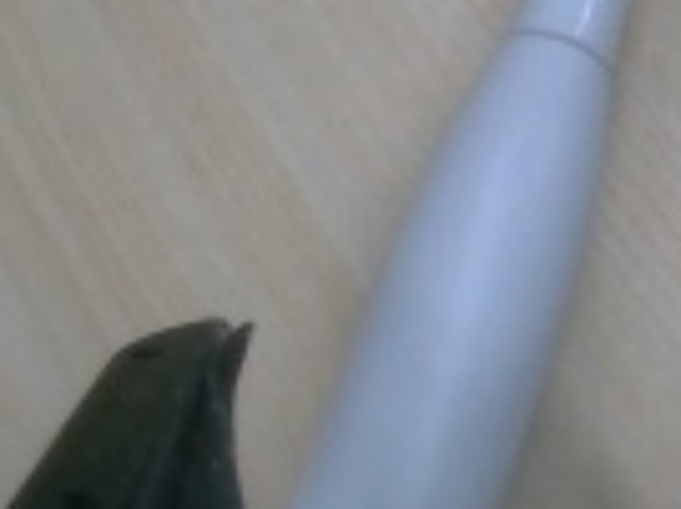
1. Can you tell if the spot at (118,415) is closer to the camera than the spot at (285,42)?
Options: No | Yes
Yes
2. Distance of the spot at (295,435) from the lens?
Options: 9 centimetres | 25 centimetres | 15 centimetres
15 centimetres
3. Tell me: the spot at (648,199) or the spot at (496,314), which is nearer the camera?
Options: the spot at (496,314) | the spot at (648,199)
the spot at (496,314)
4. What's the z-distance of the spot at (345,234) from the camera?
Options: 10 centimetres | 25 centimetres | 16 centimetres | 38 centimetres
16 centimetres
